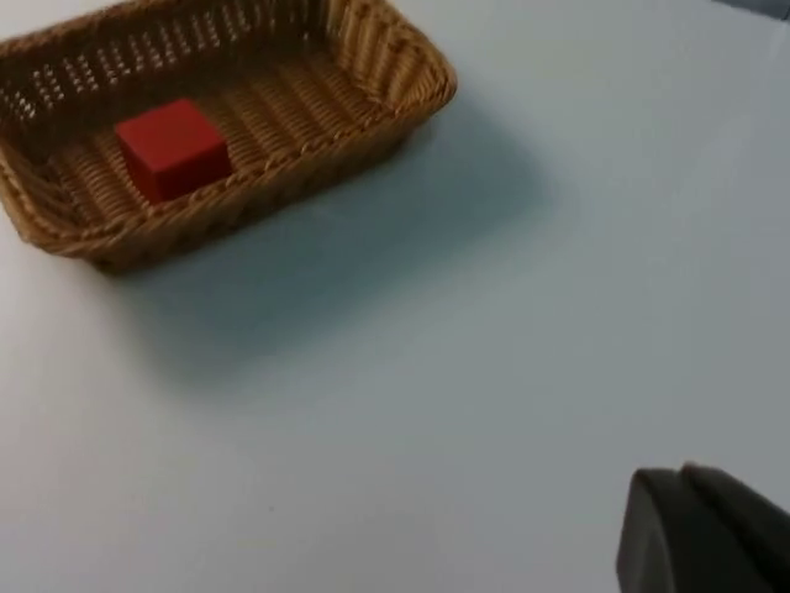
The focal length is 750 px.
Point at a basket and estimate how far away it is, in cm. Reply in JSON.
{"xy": [406, 63], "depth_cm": 52.9}
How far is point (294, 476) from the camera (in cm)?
41.9
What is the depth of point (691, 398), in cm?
45.9
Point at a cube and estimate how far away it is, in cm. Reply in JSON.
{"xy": [172, 148], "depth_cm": 46.9}
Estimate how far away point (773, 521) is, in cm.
10.0
